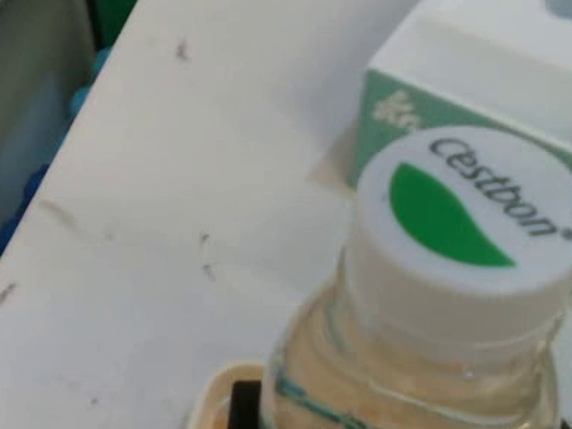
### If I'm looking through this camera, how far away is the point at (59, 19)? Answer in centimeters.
87 cm

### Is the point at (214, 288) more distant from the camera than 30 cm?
yes

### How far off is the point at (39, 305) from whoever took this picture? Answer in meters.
0.41 m

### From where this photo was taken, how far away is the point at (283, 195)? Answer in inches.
18 in

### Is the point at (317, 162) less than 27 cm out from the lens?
no

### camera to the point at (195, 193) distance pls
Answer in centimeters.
45 cm

